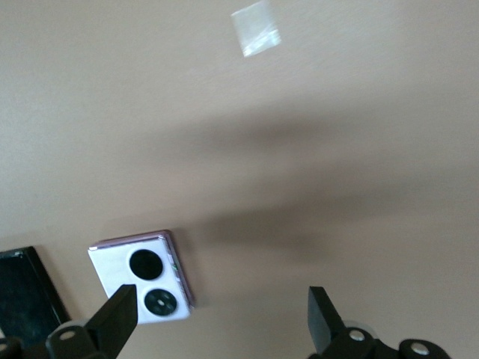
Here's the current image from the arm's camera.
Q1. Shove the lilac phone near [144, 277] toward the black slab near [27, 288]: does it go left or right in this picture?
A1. Left.

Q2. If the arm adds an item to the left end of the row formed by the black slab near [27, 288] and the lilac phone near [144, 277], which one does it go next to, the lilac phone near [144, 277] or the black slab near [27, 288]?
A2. The black slab.

